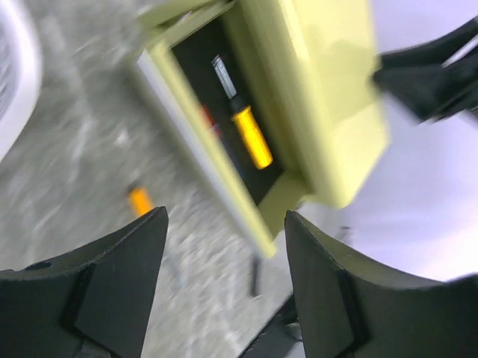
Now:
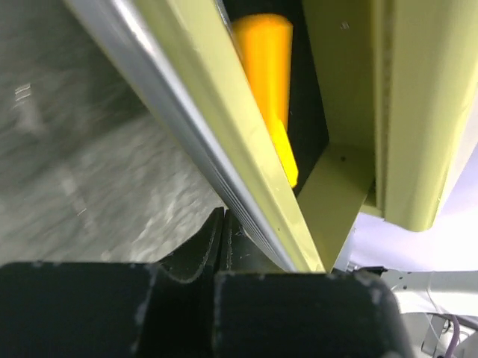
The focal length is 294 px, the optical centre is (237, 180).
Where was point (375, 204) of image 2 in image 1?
[311, 192]
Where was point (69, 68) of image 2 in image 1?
[142, 115]
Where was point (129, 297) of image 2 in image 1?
on the gripper
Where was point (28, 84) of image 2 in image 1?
[124, 121]
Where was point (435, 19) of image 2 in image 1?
[292, 85]
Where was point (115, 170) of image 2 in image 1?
[158, 170]
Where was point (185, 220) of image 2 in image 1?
[196, 213]
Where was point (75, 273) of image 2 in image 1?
on the gripper
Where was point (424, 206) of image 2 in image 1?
[333, 185]
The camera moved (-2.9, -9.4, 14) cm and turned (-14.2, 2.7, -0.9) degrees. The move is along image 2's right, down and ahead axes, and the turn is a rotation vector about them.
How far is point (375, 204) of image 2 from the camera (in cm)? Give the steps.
Same point in image 1: (311, 192)
Lens distortion: small
With the camera's turn undone = (311, 192) rotated by (14.2, -2.7, 0.9) degrees = (298, 120)
Parallax in y = 120 − 204 = -84 px
Pixels from centre = 120 − 180 = -60 px
Depth = (focal length × move down − pixels from centre × move ahead) / parallax = (294 × (-9.4) − (-60) × 14) / (-84) = (-2763.6 − (-840)) / (-84) = -1923.6 / (-84) = 22.9 cm
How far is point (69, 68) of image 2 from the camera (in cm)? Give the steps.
Same point in image 1: (142, 115)
Lens distortion: small
With the camera's turn undone = (142, 115) rotated by (14.2, -2.7, 0.9) degrees = (118, 28)
Parallax in x = 118 − 69 = 49 px
Pixels from centre = 118 − 237 = -119 px
Depth = (focal length × move right − pixels from centre × move ahead) / parallax = (294 × (-2.9) − (-119) × 14) / 49 = (-852.6 − (-1666)) / 49 = 813.4 / 49 = 16.6 cm
